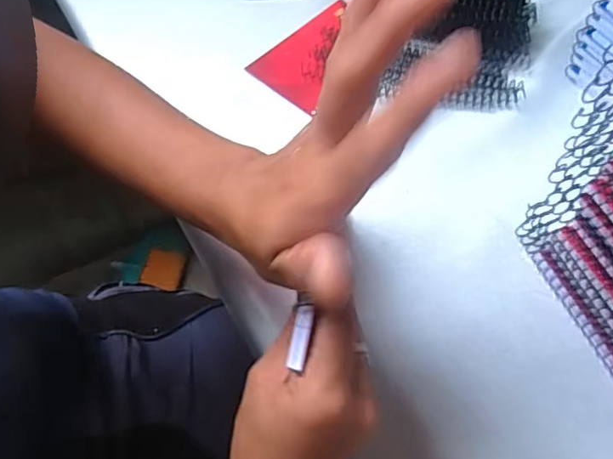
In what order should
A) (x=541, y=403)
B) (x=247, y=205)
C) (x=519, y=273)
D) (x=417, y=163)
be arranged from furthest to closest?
(x=417, y=163) → (x=519, y=273) → (x=541, y=403) → (x=247, y=205)

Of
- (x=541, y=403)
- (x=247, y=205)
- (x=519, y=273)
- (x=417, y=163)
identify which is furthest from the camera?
(x=417, y=163)

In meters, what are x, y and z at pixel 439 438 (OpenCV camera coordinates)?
(0.071, 0.111, 0.310)

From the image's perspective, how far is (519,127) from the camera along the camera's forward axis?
425mm

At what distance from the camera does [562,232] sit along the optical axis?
0.335 meters

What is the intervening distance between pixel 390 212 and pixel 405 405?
5.02 inches

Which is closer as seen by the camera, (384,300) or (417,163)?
(384,300)

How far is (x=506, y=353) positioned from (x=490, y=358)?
11mm

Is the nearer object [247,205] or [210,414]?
[247,205]

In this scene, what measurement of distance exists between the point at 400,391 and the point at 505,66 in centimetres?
27.7

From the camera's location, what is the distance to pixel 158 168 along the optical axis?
274 mm

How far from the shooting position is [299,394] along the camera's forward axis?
0.246 metres

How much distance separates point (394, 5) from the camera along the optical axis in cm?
16.2

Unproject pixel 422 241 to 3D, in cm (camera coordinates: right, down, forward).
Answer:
(7.8, 0.6, 37.2)

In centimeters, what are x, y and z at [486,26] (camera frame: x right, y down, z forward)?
(14.7, -16.9, 43.5)

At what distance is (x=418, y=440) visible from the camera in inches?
12.16

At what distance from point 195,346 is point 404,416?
7.97 inches

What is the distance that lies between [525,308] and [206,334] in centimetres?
25.2

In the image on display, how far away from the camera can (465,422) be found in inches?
12.42

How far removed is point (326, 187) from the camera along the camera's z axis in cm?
19.6

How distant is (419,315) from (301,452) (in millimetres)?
128

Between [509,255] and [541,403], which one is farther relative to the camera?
[509,255]

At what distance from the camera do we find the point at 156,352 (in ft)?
1.444
